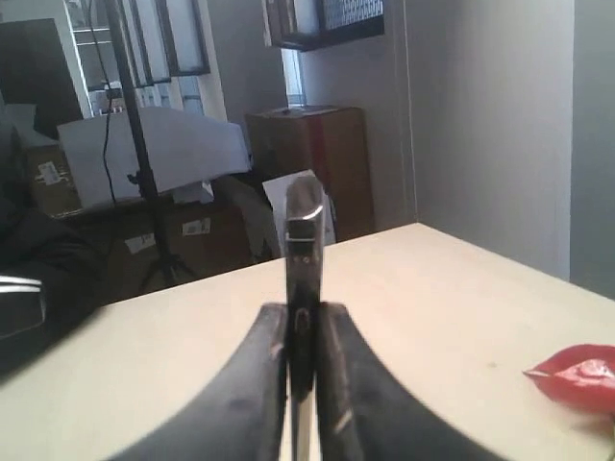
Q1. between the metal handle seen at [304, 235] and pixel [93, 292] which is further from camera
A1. pixel [93, 292]

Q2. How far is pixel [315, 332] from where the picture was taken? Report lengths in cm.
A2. about 10.0 cm

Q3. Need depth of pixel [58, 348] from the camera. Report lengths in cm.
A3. about 62.7 cm

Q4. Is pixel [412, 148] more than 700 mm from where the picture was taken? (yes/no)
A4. yes

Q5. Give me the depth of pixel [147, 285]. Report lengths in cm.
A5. about 153.5 cm

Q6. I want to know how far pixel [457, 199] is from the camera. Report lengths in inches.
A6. about 52.5 in

